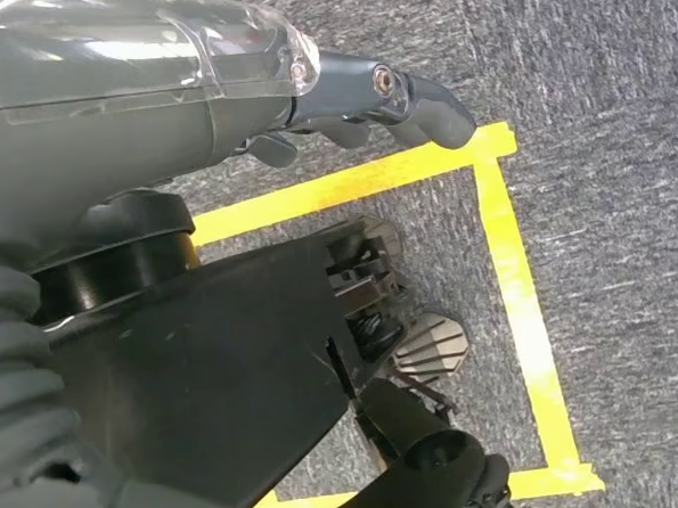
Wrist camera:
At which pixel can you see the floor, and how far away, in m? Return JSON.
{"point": [523, 303], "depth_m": 0.168}

